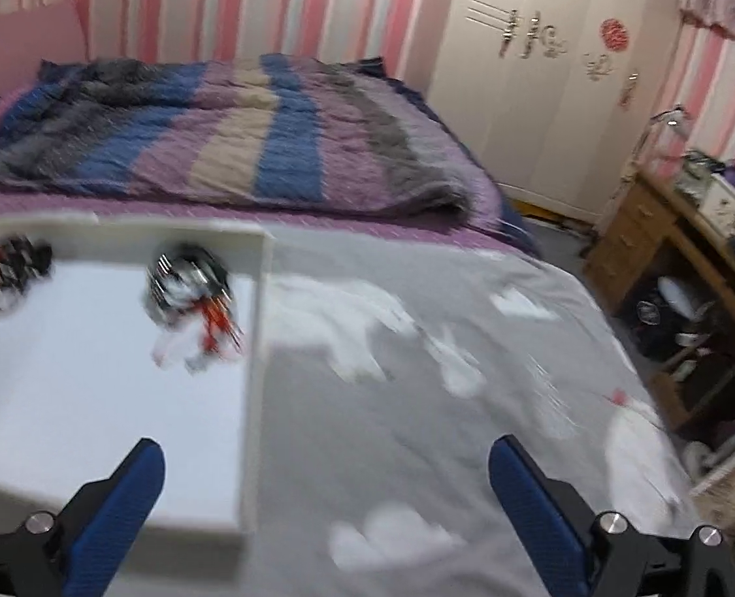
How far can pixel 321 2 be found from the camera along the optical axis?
2.02 metres

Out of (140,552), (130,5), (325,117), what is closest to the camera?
(140,552)

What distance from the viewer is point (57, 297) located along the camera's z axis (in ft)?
0.86

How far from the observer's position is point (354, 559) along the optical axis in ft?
0.62

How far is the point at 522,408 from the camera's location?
298 mm

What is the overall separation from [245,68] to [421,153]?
1.26 meters

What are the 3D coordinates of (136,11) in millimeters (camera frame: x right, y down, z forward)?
(-1413, -1919, 1794)

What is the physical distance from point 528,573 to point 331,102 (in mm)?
1654

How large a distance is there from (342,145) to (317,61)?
141.8cm

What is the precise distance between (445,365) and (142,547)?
24.9 cm

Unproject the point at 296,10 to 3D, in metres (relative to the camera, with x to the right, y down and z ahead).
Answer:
(-0.389, -1.830, 2.041)

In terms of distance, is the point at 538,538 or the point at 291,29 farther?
the point at 291,29

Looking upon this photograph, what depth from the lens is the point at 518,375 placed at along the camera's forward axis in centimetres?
32.2

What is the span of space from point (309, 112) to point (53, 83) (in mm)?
1170

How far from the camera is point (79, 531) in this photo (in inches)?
2.15

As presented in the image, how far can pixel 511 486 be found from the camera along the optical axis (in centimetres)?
9.5

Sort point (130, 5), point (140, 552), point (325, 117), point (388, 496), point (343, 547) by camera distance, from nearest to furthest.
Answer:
point (140, 552) → point (343, 547) → point (388, 496) → point (325, 117) → point (130, 5)

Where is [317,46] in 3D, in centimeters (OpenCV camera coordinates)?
(-27.6, -164.4, 223.6)

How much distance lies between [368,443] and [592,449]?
196 millimetres

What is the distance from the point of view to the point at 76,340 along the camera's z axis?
0.785ft

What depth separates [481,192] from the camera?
3.598ft

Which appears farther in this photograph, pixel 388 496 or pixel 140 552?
pixel 388 496

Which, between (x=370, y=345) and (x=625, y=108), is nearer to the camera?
(x=370, y=345)
